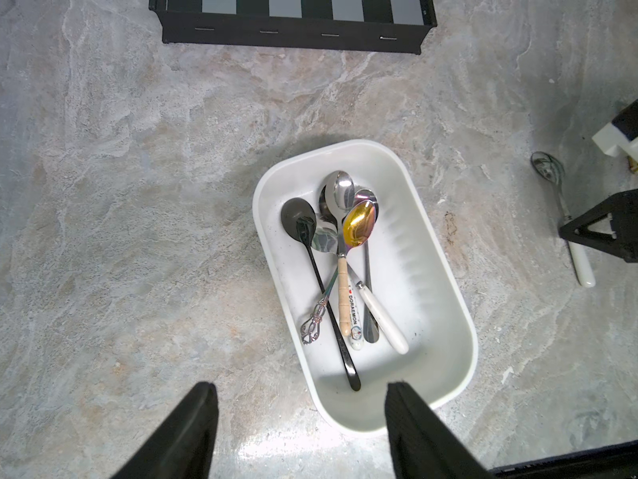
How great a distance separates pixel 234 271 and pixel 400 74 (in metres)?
0.34

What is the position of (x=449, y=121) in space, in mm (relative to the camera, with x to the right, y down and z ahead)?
(183, -155, 393)

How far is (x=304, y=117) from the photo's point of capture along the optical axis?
13.86 inches

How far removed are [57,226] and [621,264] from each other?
686 mm

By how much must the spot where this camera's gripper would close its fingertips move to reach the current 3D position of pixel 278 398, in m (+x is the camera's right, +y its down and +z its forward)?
(-0.037, 0.103, 0.181)

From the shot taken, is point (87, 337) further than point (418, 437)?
Yes

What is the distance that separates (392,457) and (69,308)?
12.94 inches

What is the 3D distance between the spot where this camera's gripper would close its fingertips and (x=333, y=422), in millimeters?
154

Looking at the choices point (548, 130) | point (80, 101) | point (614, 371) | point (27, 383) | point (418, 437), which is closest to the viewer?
point (418, 437)

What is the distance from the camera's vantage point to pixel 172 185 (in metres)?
0.30

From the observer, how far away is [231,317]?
0.932ft

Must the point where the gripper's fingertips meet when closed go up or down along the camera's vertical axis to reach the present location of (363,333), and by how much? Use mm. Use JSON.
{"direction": "down", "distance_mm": 47}

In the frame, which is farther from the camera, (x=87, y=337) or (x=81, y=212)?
(x=81, y=212)

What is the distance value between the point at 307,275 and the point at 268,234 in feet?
0.20

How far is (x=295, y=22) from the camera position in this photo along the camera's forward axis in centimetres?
33.9

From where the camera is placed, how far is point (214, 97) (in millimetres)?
337

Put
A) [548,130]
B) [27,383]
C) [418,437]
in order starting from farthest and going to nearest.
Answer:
[548,130] → [27,383] → [418,437]

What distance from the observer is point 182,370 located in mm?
265

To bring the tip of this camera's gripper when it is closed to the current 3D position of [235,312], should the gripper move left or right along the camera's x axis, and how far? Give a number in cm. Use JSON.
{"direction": "left", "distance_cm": 8.6}

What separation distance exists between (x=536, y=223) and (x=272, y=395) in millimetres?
387

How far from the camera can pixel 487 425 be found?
1.009 ft

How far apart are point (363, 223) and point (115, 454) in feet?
1.07

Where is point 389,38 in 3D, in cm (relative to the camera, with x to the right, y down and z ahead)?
(9.5, -25.6, 37.7)

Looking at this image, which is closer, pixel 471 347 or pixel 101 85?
pixel 471 347

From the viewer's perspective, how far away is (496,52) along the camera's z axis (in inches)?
17.18

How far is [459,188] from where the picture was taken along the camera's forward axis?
1.211 ft

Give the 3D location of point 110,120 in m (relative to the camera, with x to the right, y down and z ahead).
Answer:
(-0.251, -0.133, 0.308)
